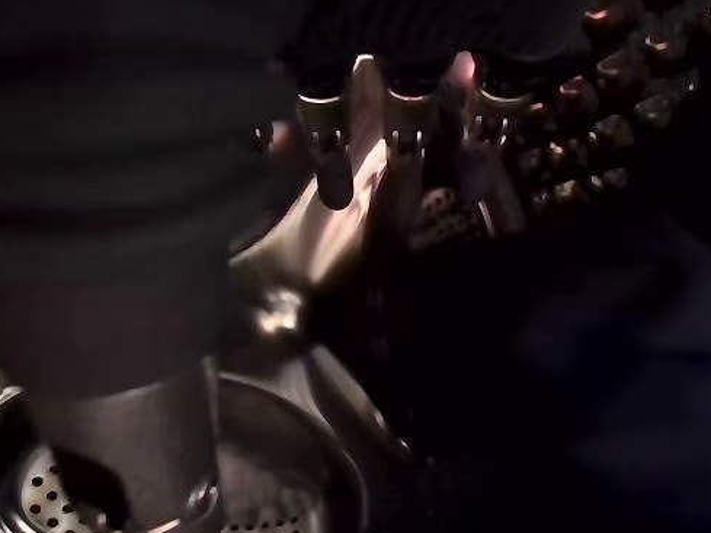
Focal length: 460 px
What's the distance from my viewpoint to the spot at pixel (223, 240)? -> The z-distance from the camera to the spot at pixel (223, 240) is 7.0 cm.
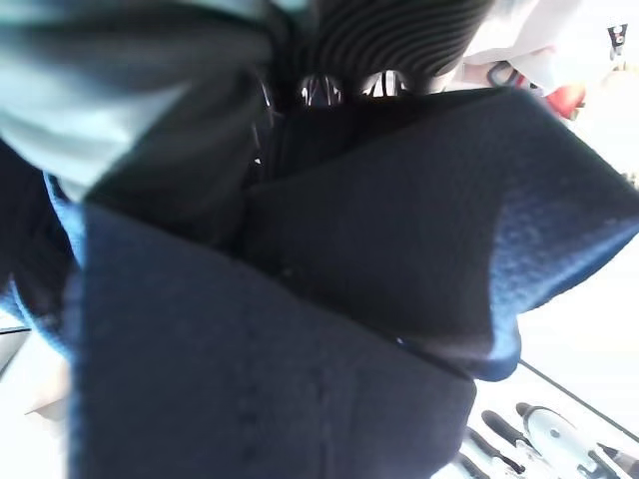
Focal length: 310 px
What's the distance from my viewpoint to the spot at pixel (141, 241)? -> The z-distance from the camera to the spot at pixel (141, 241) is 5.7 cm.
